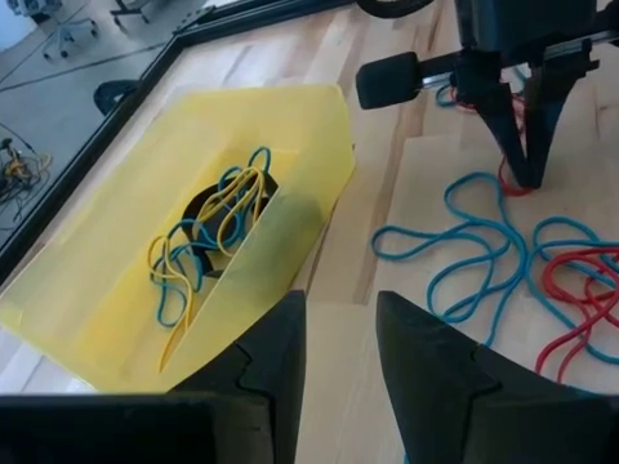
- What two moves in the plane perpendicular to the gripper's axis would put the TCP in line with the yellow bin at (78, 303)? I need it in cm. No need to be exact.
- Left by 20 centimeters, down by 12 centimeters.
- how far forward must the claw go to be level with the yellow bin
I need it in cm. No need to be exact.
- Approximately 21 centimeters.
